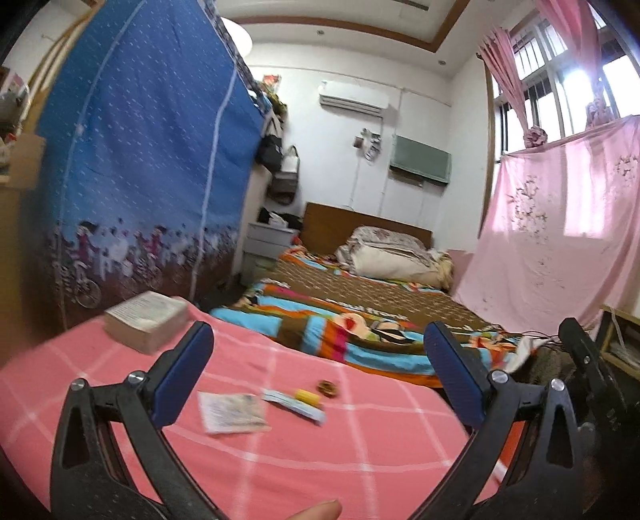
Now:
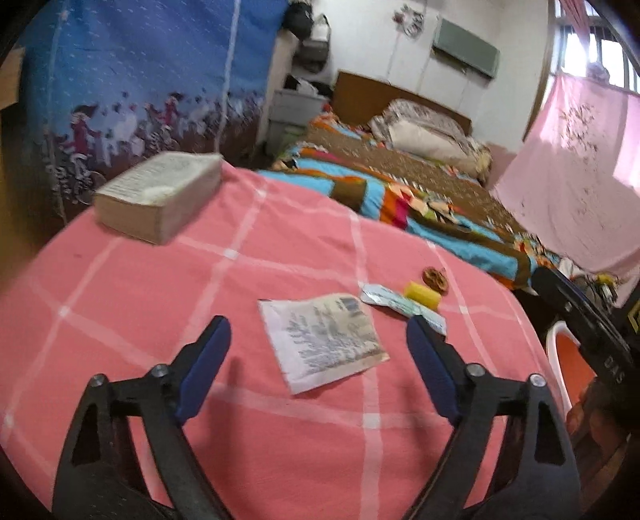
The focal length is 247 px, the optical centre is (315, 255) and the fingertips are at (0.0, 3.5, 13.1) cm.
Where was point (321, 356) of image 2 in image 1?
[226, 420]
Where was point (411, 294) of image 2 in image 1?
[297, 396]
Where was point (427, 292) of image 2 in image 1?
[309, 395]
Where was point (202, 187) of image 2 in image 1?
[174, 323]
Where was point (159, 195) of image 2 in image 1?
[147, 325]
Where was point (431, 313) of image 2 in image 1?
[309, 407]
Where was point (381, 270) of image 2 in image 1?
[282, 382]
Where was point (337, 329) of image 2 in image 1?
[238, 409]
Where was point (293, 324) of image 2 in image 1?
[213, 404]
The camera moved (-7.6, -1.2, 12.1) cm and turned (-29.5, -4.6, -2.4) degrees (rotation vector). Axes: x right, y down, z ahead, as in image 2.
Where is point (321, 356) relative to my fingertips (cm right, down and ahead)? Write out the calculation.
Match in image 1: (226, 420)
Lens distortion: too large to triangulate
Estimated depth ≈ 12.2 cm
Right of the camera ≈ 0.3 cm
Down from the camera ≈ 5.3 cm
Offset = (right, down, depth) − fingertips = (0.3, 5.3, 12.2) − (0.0, 3.5, 13.1) = (0.3, 1.8, -0.9) cm
If I closed now, would that point be between the fingertips? maybe
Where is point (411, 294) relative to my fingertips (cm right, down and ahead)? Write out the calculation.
Match in image 1: (297, 396)
Lens distortion: too large to triangulate
Estimated depth ≈ 17.7 cm
Right of the camera ≈ 7.4 cm
Down from the camera ≈ 3.0 cm
Offset = (right, down, depth) − fingertips = (7.4, 3.0, 17.7) − (0.0, 3.5, 13.1) = (7.4, -0.5, 4.6) cm
If I closed now, would that point be between the fingertips? no
